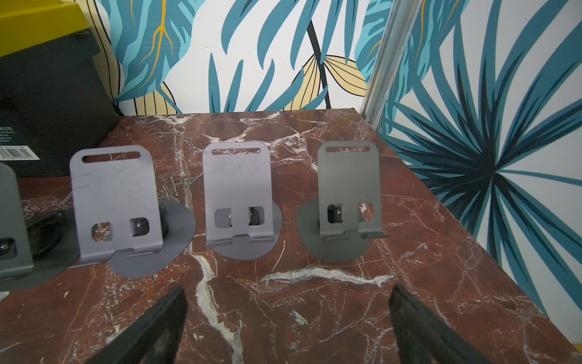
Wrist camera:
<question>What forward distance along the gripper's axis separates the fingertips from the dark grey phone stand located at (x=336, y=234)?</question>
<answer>3.3 in.</answer>
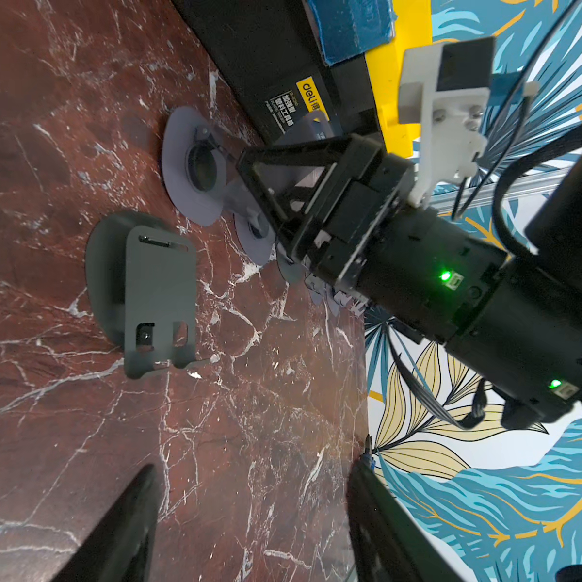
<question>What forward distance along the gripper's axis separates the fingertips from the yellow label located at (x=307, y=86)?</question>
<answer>11.7 in.</answer>
